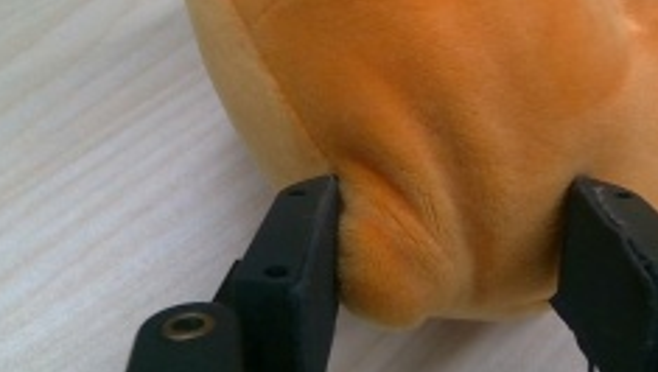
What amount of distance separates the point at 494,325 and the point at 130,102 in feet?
0.41

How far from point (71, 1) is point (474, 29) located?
0.17 meters

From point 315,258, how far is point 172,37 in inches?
5.65

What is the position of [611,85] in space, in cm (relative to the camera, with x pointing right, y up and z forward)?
(4.1, 1.5, 8.4)

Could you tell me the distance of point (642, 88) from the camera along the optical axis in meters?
0.09

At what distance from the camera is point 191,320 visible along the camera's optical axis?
7.2 centimetres

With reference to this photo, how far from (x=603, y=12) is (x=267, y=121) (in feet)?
0.17

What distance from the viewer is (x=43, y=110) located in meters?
0.19

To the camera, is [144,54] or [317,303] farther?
[144,54]

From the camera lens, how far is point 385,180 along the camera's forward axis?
3.55 inches

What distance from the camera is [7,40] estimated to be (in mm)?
199

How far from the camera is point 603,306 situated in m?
0.08

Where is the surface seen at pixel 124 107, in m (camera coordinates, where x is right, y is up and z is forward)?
(-0.059, 0.023, 0.188)

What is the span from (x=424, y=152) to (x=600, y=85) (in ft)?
0.09

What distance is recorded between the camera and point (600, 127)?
8.7cm

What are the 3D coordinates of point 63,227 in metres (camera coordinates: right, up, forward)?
(-0.069, -0.011, 0.169)

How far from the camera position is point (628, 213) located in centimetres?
8.1

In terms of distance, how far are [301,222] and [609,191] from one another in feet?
0.15

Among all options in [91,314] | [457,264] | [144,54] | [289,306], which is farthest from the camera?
[144,54]

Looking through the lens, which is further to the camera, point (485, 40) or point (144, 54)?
point (144, 54)

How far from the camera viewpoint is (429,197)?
0.09 meters

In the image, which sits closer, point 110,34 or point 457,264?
point 457,264

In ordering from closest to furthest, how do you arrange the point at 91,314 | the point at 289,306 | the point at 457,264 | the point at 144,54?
the point at 289,306 < the point at 457,264 < the point at 91,314 < the point at 144,54
